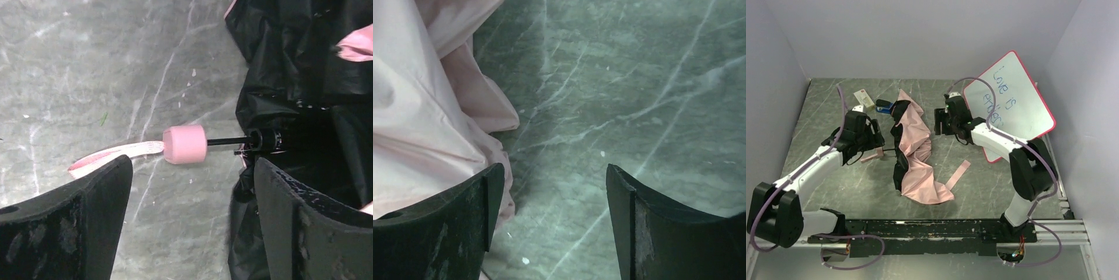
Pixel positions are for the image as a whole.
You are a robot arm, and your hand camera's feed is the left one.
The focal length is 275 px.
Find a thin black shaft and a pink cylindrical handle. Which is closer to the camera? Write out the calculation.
Thin black shaft: at (227, 142), depth ≈ 25.6 cm
Pink cylindrical handle: at (184, 144), depth ≈ 22.0 cm
Compare the depths: 22.0 < 25.6
Closer to the camera: pink cylindrical handle
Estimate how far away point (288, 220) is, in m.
0.09
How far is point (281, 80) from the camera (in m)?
0.23
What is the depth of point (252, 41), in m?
0.23
